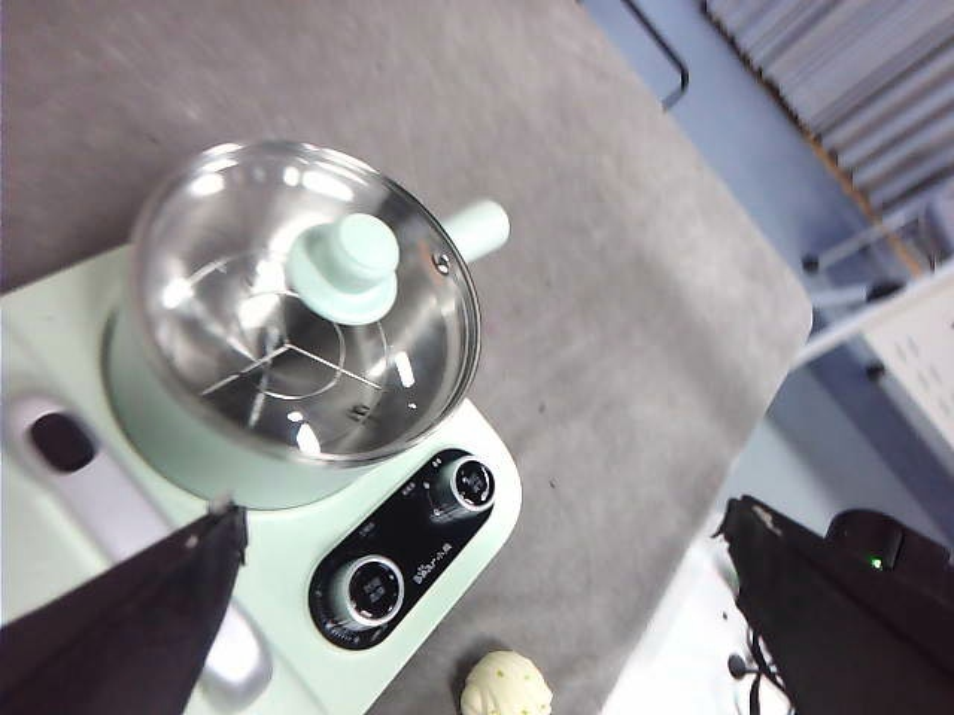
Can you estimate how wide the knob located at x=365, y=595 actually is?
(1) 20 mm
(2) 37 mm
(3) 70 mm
(2)
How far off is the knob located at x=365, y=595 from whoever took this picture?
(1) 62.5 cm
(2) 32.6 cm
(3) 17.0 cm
(2)
